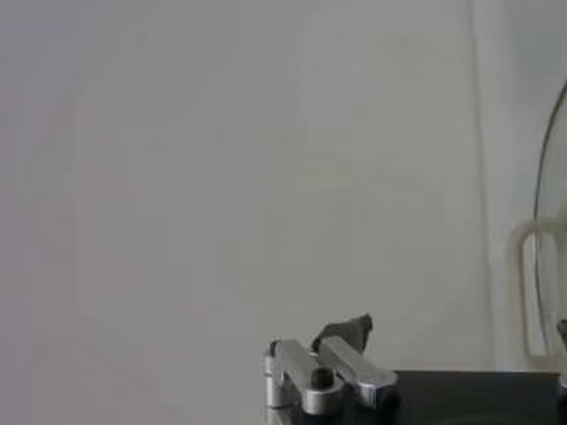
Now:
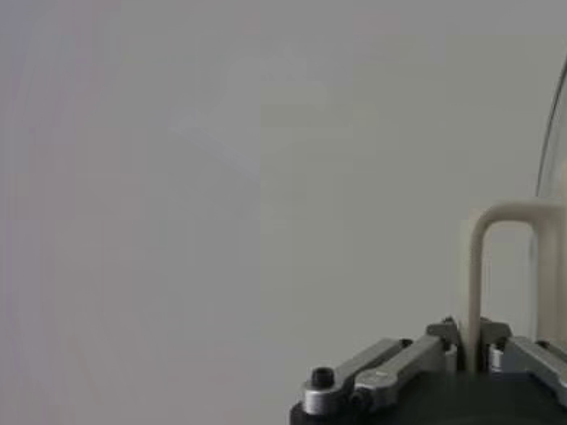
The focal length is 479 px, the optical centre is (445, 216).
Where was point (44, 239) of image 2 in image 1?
out of view
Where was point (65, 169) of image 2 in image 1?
out of view
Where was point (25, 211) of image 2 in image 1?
out of view
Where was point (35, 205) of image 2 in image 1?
out of view
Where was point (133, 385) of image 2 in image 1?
out of view
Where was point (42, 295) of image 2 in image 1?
out of view
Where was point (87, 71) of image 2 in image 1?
out of view
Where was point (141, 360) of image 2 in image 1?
out of view
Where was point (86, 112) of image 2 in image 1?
out of view
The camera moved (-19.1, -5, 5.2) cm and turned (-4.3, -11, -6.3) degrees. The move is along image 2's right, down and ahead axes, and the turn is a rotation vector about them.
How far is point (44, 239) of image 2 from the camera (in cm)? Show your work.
In image 1: out of view, so can't triangulate
Estimated depth ≈ 56.4 cm
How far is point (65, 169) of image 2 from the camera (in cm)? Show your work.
In image 1: out of view, so can't triangulate
Estimated depth ≈ 55.6 cm
